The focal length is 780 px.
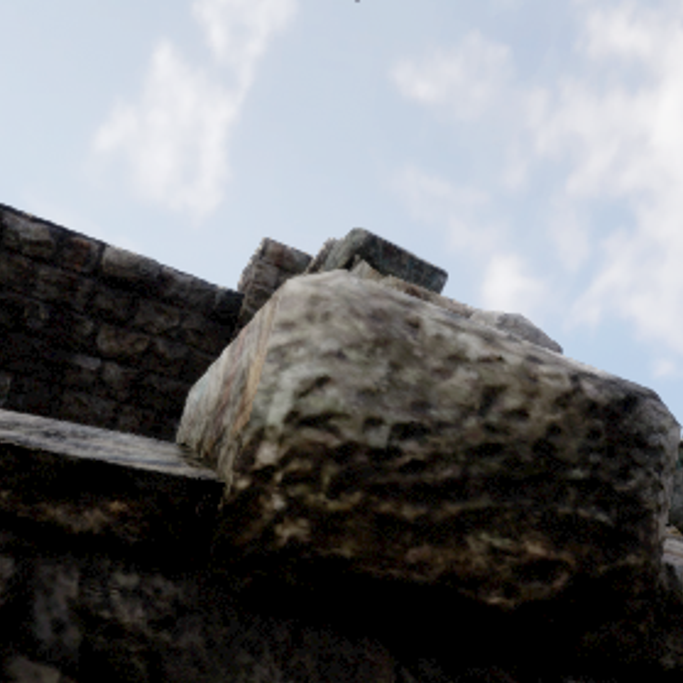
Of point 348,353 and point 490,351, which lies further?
point 490,351

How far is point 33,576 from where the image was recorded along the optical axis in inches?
35.3

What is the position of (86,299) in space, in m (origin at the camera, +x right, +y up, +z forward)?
(-3.09, 0.39, 10.56)

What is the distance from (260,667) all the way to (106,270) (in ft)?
33.3

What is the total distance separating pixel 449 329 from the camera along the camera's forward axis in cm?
107

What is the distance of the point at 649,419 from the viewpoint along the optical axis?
1.14 meters

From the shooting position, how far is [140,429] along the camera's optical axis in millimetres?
10250

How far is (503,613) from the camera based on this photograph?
0.97 m

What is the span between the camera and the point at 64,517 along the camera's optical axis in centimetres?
93

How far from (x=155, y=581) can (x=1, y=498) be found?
189 mm

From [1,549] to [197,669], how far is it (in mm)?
256

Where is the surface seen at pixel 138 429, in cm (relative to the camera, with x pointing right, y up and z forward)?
(-251, -119, 1025)

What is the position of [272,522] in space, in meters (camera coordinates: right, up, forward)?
(-0.08, -0.22, 0.93)

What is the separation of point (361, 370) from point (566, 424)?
0.31 meters

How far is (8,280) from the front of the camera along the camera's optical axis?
10.3 m

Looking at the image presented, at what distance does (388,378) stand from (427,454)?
0.36 feet

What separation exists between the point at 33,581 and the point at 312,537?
31cm

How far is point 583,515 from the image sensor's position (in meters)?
1.05

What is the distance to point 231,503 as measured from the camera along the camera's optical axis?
37.2 inches
